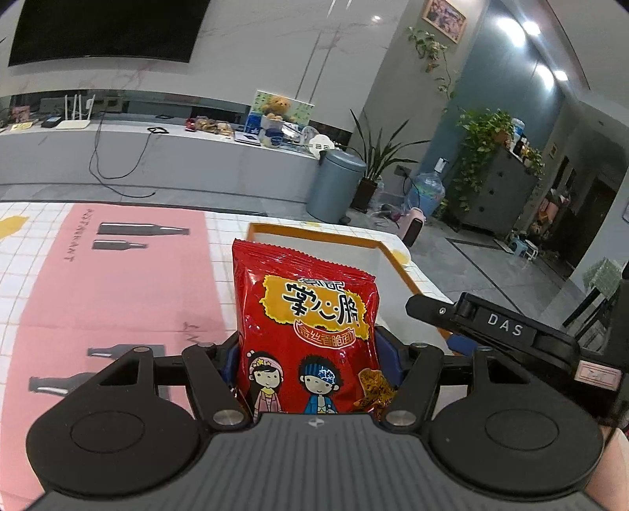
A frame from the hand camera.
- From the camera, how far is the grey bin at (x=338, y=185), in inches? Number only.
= 62.6
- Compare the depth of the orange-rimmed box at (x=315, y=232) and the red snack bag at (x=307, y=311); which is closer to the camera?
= red snack bag
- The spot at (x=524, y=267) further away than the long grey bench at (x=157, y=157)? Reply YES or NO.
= YES
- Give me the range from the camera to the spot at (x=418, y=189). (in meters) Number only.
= 2.275
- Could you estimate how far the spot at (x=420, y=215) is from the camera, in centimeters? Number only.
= 175.6
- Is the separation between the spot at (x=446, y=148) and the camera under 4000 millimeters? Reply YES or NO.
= YES
